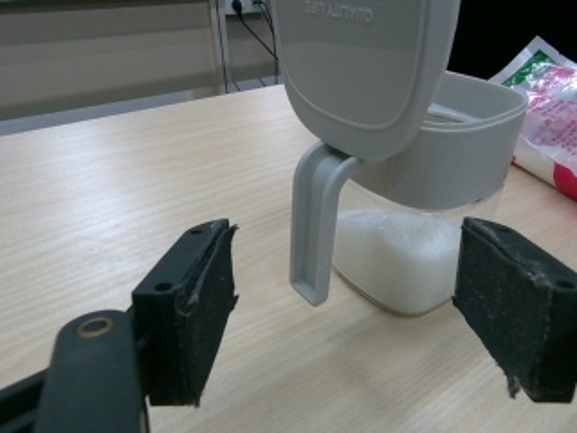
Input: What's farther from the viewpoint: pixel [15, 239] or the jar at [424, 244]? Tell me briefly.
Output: Of pixel [15, 239] and the jar at [424, 244], the more remote from the camera is pixel [15, 239].
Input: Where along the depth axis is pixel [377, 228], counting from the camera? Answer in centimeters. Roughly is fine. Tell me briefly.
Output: The estimated depth of pixel [377, 228] from the camera is 18 cm.
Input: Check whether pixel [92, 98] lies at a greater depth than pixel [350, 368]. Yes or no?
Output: yes
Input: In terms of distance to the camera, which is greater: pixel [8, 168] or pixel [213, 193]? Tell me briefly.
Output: Of the two, pixel [8, 168] and pixel [213, 193], the farther is pixel [8, 168].
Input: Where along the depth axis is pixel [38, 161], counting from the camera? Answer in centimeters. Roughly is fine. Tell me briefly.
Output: Pixel [38, 161] lies at roughly 37 cm from the camera.
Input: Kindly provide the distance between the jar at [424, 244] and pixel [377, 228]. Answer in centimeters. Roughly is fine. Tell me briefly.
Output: The jar at [424, 244] and pixel [377, 228] sit about 2 cm from each other.
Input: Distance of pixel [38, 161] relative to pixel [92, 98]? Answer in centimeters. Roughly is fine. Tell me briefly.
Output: Measured point to point, pixel [92, 98] and pixel [38, 161] are 140 cm apart.
